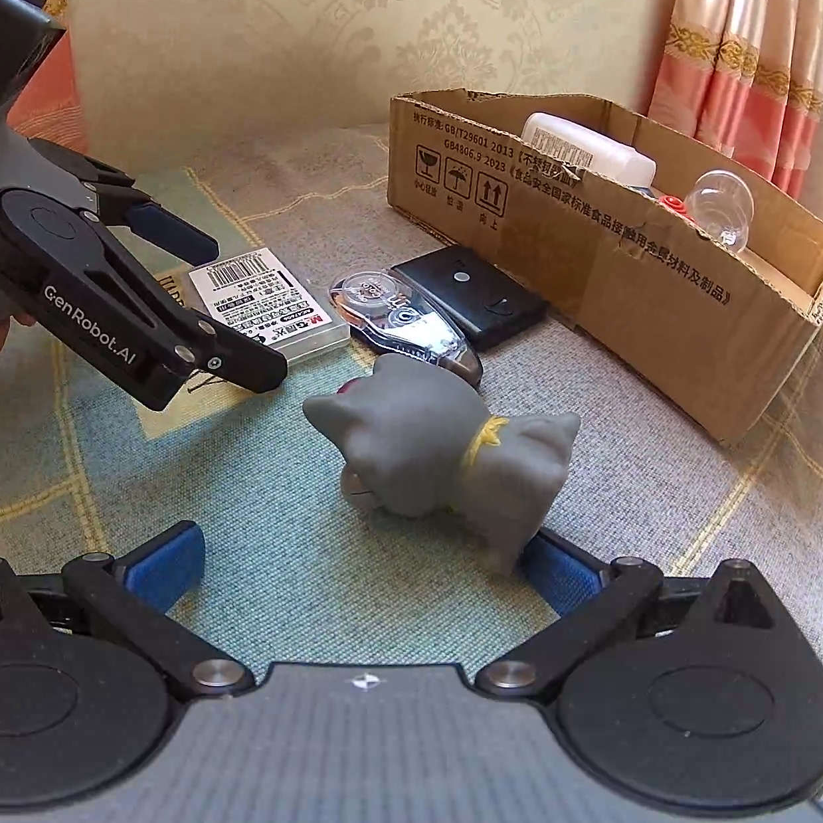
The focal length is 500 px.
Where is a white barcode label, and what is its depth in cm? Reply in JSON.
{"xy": [560, 143], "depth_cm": 27.8}
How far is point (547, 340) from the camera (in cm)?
22.1
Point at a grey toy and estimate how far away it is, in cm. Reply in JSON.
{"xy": [416, 437], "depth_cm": 13.1}
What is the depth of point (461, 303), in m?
0.223
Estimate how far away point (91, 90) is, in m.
0.280
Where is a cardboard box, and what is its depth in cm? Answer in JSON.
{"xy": [715, 326], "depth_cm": 15.6}
